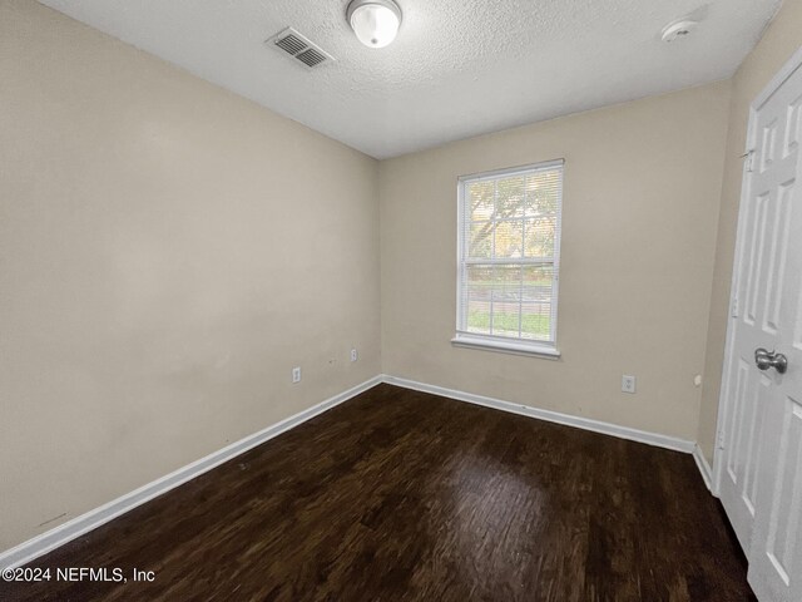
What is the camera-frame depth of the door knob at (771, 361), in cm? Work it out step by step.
Edges: (754, 357), (788, 363)
Real size across the line of sight ≈ 13.5 cm
Size in pixels = √((788 - 754)² + (363 - 357)²) = 35 px
Focal length ≈ 320 px
Distance = focal length × real size / size in pixels = 320 × 13.5 / 35 = 123.4 cm
